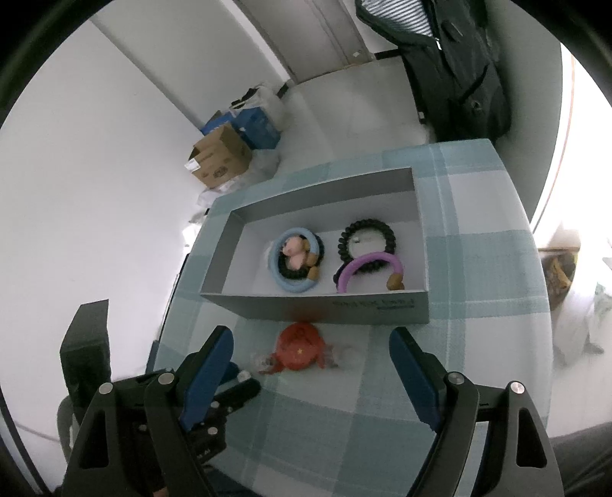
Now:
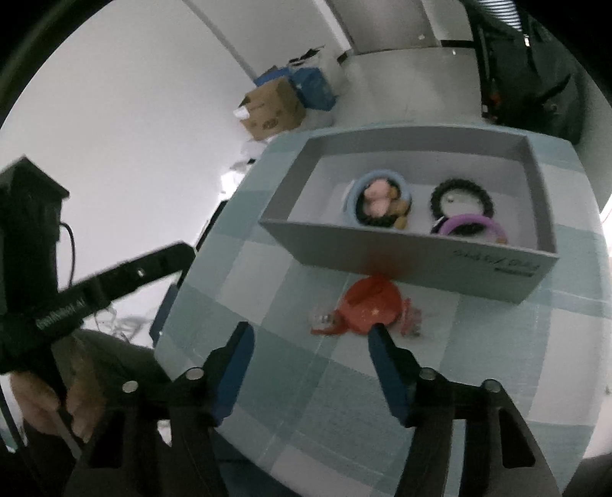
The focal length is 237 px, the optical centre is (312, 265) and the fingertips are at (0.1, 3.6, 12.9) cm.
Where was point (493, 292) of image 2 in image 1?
[394, 321]
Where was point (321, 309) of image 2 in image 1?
[259, 355]
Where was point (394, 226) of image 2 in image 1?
[308, 277]
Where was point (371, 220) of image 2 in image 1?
[291, 274]
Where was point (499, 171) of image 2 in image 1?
[398, 203]
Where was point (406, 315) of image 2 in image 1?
[322, 351]
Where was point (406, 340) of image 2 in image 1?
[328, 371]
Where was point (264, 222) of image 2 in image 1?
[203, 294]
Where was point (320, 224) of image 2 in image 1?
[243, 295]
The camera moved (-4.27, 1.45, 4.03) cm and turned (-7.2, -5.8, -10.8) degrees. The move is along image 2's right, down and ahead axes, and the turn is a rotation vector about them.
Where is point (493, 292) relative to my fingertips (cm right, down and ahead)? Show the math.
Same point in image 1: (394, 321)
Lens distortion: too large to triangulate
Depth: about 11.2 cm
Right of the camera: about 11.1 cm
Down from the camera: about 1.6 cm
Offset = (right, down, depth) - fingertips = (11.1, 1.6, 11.2) - (0.1, 3.6, 12.9) = (11.0, -2.0, -1.7) cm
Between the fingers? no
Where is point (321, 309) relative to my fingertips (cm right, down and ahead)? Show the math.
Same point in image 1: (259, 355)
Lens distortion: too large to triangulate
Depth: about 17.5 cm
Right of the camera = (x - centre x) * depth / focal length = (321 - 312) * 17.5 / 237 = 0.7 cm
Down from the camera = (y - centre y) * depth / focal length = (309 - 265) * 17.5 / 237 = 3.2 cm
Offset = (right, down, depth) - fingertips = (0.7, 3.2, 17.5) - (0.1, 3.6, 12.9) = (0.6, -0.4, 4.6) cm
Between the fingers? no
